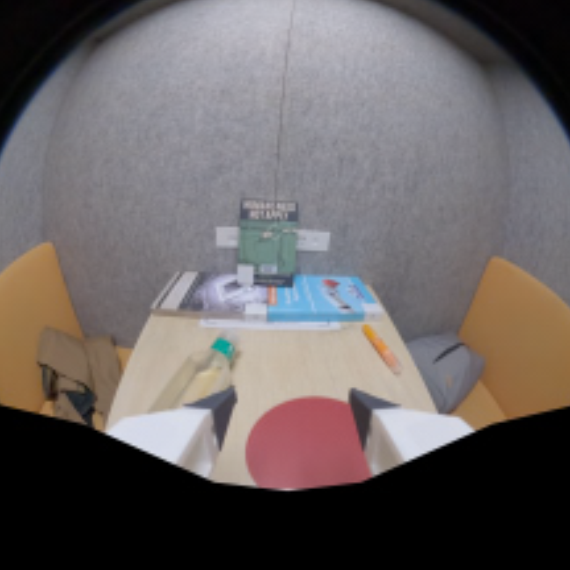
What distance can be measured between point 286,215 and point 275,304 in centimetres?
21.4

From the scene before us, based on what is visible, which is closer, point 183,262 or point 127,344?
point 183,262

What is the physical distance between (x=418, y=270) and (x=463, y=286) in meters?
0.276

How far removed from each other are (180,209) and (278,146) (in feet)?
0.962

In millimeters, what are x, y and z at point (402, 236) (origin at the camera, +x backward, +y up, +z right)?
(-600, 142, 341)

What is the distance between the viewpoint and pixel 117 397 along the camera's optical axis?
0.815 ft

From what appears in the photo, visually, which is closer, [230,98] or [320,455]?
[320,455]

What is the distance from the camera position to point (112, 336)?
69.7cm

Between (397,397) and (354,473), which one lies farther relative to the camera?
(397,397)

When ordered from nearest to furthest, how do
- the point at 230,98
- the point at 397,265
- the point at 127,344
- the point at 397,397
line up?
1. the point at 397,397
2. the point at 230,98
3. the point at 397,265
4. the point at 127,344

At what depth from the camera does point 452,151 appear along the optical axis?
1.578 feet

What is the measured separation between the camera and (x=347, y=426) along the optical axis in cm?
25.7

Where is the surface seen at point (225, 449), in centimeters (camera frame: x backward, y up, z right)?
(-22.0, -20.1, -7.3)

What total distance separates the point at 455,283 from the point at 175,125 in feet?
3.398

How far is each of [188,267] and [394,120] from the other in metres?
0.708

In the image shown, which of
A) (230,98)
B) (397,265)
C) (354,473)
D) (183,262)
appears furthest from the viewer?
(397,265)

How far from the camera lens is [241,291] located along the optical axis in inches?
20.90

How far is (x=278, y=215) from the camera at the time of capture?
0.531 meters

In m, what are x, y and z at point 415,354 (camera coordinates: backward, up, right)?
(-0.572, -0.204, 0.379)

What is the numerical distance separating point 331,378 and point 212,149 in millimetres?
559

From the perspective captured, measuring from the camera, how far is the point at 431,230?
1.958 ft

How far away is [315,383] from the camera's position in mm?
331

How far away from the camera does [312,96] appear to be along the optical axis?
0.422 m
